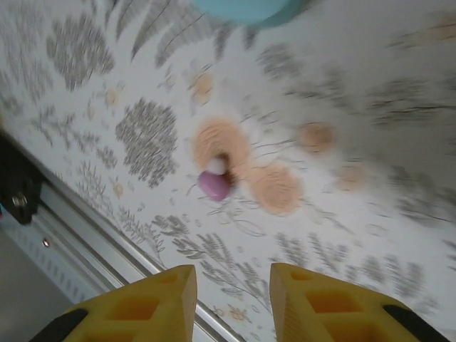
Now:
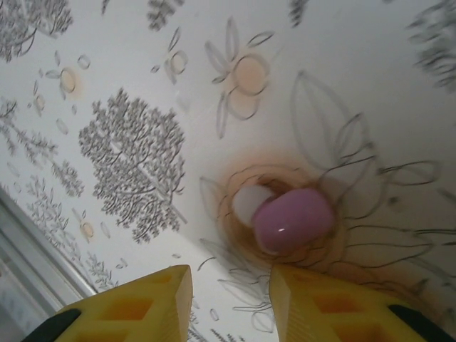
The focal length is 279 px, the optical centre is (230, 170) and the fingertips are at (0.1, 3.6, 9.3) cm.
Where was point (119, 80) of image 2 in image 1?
[140, 93]
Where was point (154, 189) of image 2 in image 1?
[160, 151]
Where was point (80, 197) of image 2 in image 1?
[114, 167]
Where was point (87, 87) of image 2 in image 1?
[122, 99]
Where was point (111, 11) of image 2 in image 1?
[136, 60]
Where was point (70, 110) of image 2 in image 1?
[110, 114]
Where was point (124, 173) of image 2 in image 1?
[142, 145]
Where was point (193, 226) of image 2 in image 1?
[182, 168]
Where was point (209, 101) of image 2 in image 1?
[186, 98]
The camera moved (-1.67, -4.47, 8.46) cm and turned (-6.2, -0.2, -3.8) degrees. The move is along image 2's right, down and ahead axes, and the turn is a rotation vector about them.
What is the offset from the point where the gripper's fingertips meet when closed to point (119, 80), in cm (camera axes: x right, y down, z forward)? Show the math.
Match in image 1: (140, 93)
Lens distortion: small
Without the rotation = (140, 93) rotated by (6.2, 0.2, 3.8) degrees = (144, 53)
Parallax in y = 53 - 80 = -27 px
Pixels from centre = 53 - 170 = -117 px
Depth = (focal length · move down - pixels from centre · move ahead) / parallax = (279 · (-4.47) - (-117) · 8.46) / (-27) = (-1247.13 - (-989.82)) / (-27) = -257.31 / (-27) = 9.5 cm
Right of the camera = (x - centre x) · depth / focal length = (119 - 230) · 9.5 / 279 = -3.8 cm
Down from the camera = (y - centre y) · depth / focal length = (80 - 170) · 9.5 / 279 = -3.1 cm
From the fingertips = (right, down, depth) - fingertips = (-3.8, -3.1, 9.5) - (0.1, 3.6, 9.3) = (-3.9, -6.7, 0.2) cm
Would closing now pinch that exact spot? no
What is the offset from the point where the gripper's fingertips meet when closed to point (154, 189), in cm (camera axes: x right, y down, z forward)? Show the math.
Match in image 1: (160, 151)
Lens distortion: small
Without the rotation = (160, 151) rotated by (6.2, 0.2, 3.8) degrees = (162, 116)
Parallax in y = 116 - 189 = -73 px
Pixels from centre = 116 - 170 = -54 px
Depth = (focal length · move down - pixels from centre · move ahead) / parallax = (279 · (-4.47) - (-54) · 8.46) / (-73) = (-1247.13 - (-456.84)) / (-73) = -790.29 / (-73) = 10.8 cm
Right of the camera = (x - centre x) · depth / focal length = (154 - 230) · 10.8 / 279 = -2.9 cm
Down from the camera = (y - centre y) · depth / focal length = (189 - 170) · 10.8 / 279 = 0.7 cm
From the fingertips = (right, down, depth) - fingertips = (-2.9, 0.7, 10.8) - (0.1, 3.6, 9.3) = (-3.0, -2.9, 1.5) cm
Would closing now pinch that exact spot? no
